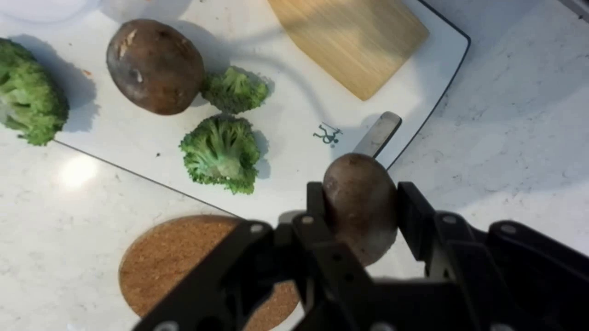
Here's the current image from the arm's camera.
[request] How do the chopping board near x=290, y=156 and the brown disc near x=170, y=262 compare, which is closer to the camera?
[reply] The nearer one is the chopping board.
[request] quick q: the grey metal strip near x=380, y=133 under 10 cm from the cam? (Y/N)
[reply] N.
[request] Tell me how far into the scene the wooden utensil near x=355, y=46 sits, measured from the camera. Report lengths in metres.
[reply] It's about 0.218 m away.
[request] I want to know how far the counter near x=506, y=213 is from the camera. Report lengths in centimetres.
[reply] 32.8 cm, roughly.
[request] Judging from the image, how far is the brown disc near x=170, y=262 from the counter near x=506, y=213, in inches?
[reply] Straight line: 12.8 in.
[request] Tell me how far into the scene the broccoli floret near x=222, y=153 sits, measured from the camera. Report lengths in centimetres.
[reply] The broccoli floret near x=222, y=153 sits about 22.2 cm away.
